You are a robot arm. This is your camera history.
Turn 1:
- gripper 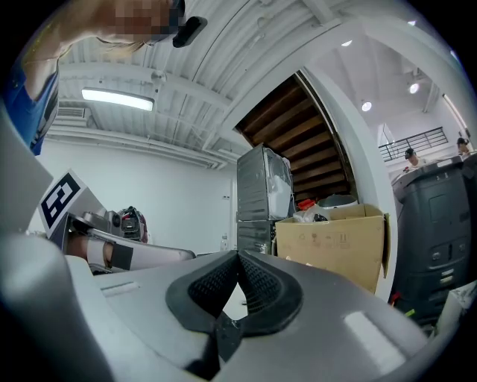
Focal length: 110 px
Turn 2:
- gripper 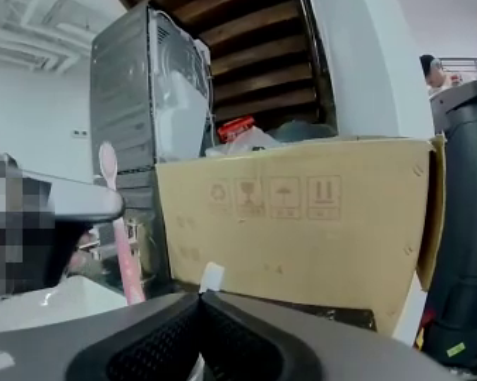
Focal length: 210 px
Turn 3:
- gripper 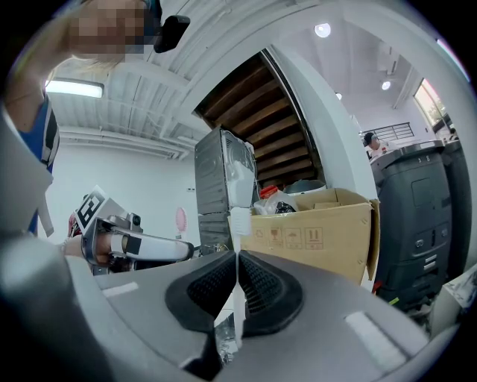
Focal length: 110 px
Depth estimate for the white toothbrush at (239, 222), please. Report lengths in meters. 0.11 m
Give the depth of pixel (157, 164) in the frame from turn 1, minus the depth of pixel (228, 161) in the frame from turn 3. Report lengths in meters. 1.20 m
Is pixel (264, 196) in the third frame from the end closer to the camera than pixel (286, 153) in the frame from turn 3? yes
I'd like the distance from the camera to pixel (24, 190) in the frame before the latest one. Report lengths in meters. 0.10 m
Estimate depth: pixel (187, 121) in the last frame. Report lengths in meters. 1.60 m
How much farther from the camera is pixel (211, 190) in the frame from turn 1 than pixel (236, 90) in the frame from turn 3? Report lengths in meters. 1.66 m
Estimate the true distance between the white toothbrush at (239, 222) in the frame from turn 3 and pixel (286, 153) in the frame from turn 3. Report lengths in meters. 2.11 m
